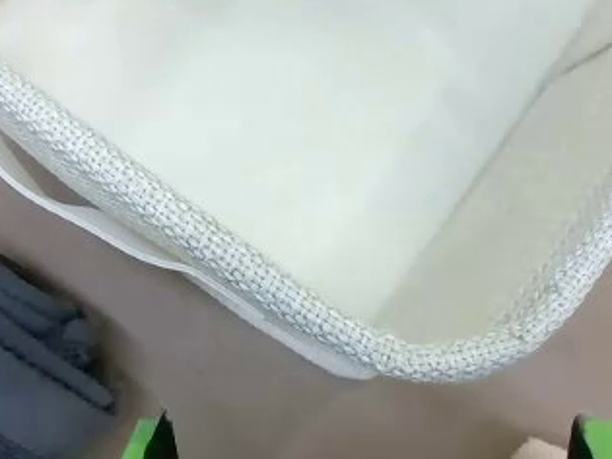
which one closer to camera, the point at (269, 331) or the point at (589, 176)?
The point at (589, 176).
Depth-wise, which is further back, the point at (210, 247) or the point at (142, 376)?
The point at (142, 376).
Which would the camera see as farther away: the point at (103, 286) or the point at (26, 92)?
The point at (103, 286).
